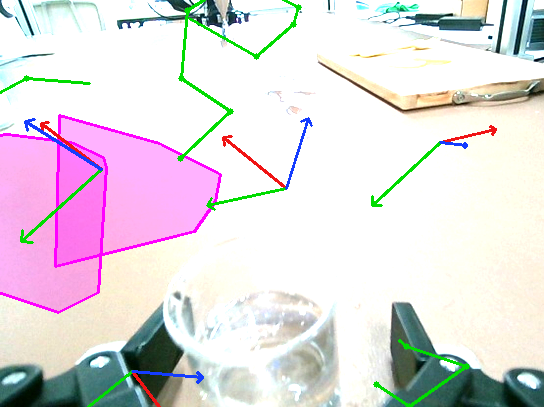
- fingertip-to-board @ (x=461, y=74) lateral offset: Right by 195 mm.
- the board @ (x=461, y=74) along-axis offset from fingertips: 327 mm.
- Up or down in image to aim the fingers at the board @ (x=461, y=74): Up.
